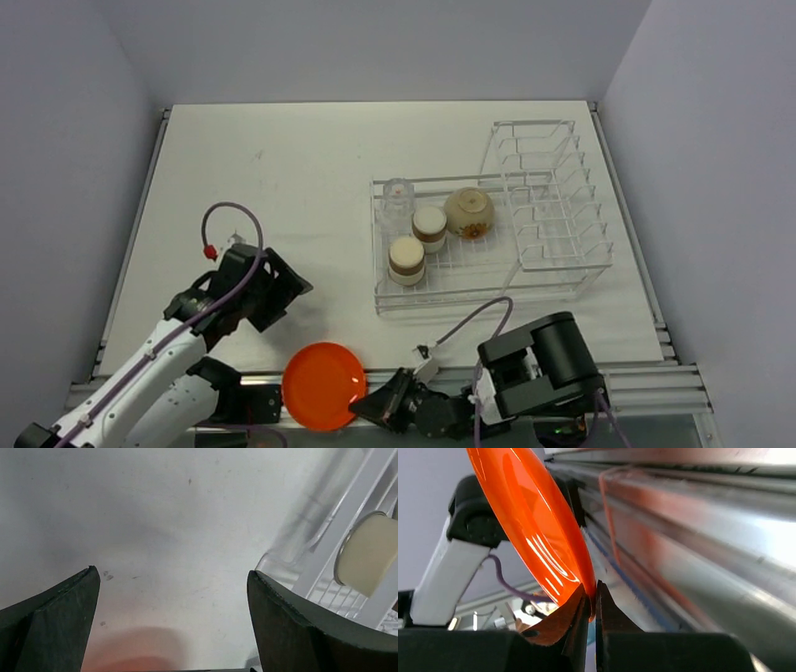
the cup @ (371, 548) left/right from fingers (cm; count left as positive) ... -16
TCP to the cup @ (371, 548) along tool axis (cm) ... 8
